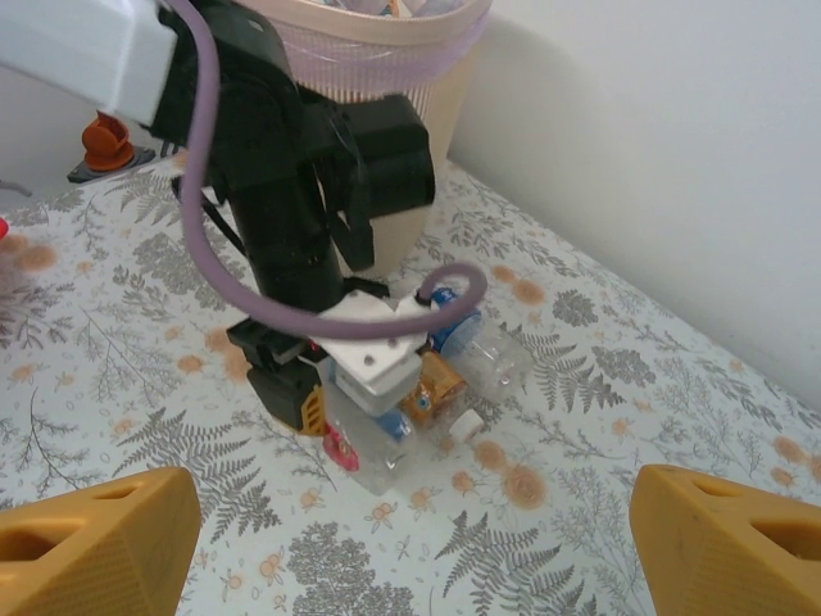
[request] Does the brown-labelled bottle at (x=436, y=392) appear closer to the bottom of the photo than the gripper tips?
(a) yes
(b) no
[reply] (b)
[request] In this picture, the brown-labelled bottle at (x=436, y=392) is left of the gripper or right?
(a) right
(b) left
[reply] (a)
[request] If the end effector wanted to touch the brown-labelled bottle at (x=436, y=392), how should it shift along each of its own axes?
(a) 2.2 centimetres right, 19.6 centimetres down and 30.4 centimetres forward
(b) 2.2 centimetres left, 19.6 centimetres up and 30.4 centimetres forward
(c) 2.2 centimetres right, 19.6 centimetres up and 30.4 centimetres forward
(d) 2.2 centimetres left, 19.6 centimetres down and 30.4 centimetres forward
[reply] (a)
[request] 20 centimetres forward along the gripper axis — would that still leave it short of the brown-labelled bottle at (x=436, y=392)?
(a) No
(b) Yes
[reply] (b)
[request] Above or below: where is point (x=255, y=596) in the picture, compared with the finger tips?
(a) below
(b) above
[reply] (a)
